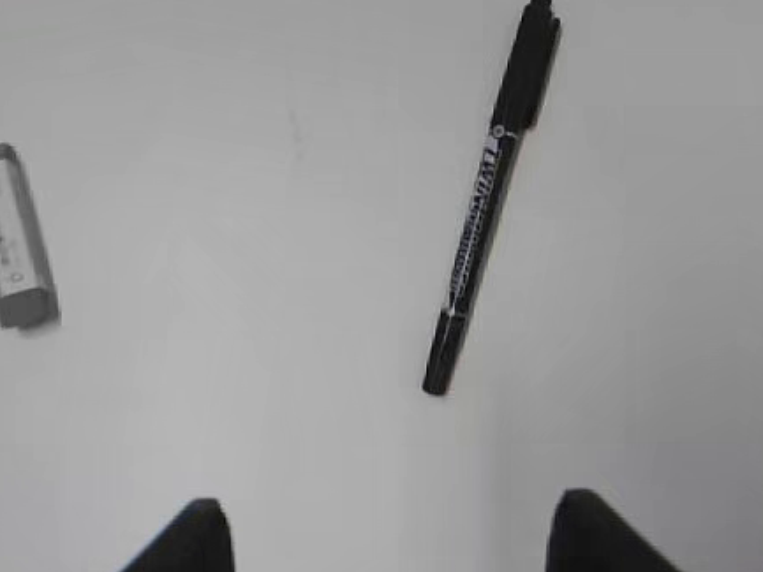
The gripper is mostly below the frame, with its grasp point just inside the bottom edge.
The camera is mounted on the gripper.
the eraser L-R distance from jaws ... 12.2 cm to the left
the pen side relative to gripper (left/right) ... Right
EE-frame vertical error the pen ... 5.1 cm up
